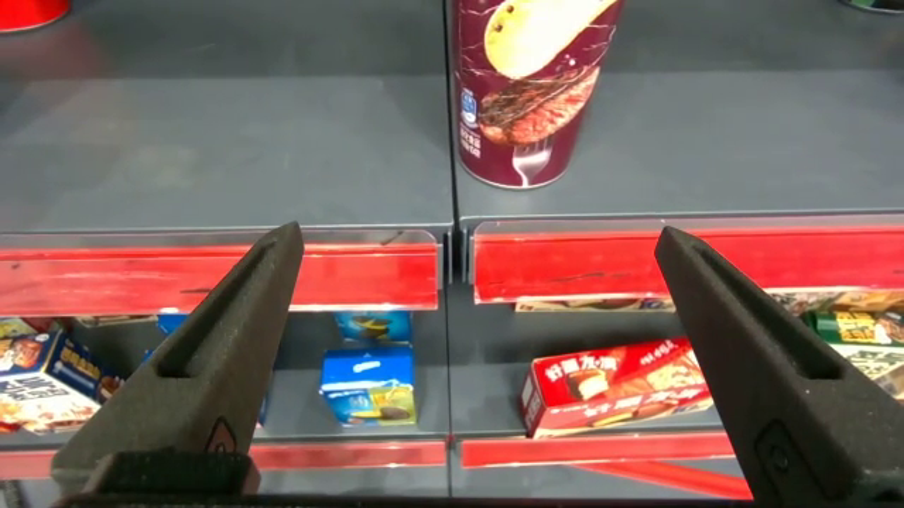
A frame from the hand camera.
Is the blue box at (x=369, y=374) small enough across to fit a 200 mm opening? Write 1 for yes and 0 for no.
1
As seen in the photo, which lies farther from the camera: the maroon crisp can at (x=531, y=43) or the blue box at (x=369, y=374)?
the blue box
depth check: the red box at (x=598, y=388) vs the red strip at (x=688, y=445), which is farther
the red strip
